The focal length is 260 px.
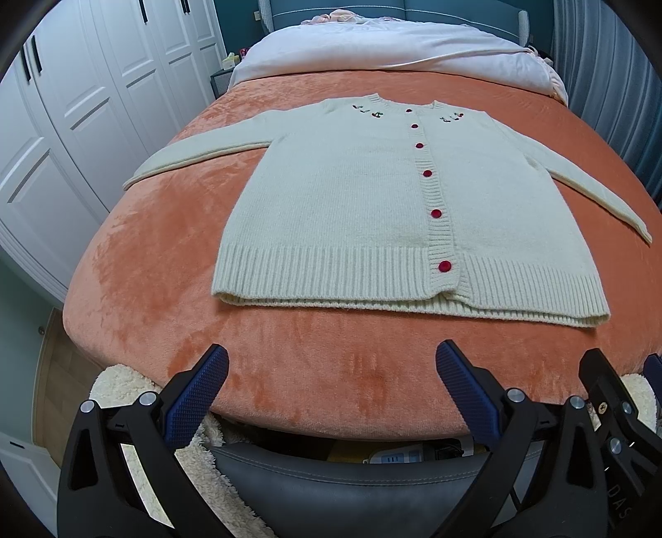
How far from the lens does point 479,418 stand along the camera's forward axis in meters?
0.063

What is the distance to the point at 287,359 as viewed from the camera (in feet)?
0.735

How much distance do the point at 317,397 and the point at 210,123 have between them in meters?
0.687

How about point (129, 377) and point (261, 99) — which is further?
point (261, 99)

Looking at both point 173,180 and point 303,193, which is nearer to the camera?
point 303,193

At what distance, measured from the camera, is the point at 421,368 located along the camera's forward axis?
20.6 centimetres

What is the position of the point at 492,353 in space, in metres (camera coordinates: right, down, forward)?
(0.158, 0.080, 0.202)

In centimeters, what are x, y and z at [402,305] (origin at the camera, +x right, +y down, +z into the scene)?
(6.7, 3.2, 23.0)

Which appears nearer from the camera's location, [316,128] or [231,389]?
[231,389]

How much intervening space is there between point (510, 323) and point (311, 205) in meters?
0.271

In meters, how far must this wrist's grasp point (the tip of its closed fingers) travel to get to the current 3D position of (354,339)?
0.103

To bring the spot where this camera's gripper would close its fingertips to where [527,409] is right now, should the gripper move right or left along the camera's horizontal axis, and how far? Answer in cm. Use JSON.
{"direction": "right", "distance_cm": 6.1}

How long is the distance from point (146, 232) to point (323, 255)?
0.316 m

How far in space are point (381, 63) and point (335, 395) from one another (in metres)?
1.070

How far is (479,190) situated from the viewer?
0.309m

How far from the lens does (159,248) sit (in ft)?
1.041

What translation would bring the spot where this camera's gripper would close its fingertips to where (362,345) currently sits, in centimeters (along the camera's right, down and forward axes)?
(2.9, 3.2, 9.3)

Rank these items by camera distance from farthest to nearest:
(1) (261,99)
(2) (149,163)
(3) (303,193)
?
(1) (261,99) > (2) (149,163) > (3) (303,193)

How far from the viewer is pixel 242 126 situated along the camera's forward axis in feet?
1.614

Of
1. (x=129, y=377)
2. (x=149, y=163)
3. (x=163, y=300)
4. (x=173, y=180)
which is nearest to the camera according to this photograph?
(x=129, y=377)

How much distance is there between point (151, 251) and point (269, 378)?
27.1 centimetres

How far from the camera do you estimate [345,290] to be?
0.240m

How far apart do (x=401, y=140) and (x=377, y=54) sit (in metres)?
0.674

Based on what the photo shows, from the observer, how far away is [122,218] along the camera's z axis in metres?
0.382

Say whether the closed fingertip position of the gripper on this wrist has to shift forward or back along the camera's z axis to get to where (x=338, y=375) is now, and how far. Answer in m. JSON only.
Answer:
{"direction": "forward", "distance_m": 0.082}

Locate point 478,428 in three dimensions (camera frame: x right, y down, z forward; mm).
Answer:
(49, 53, 63)

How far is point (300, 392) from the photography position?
209 mm
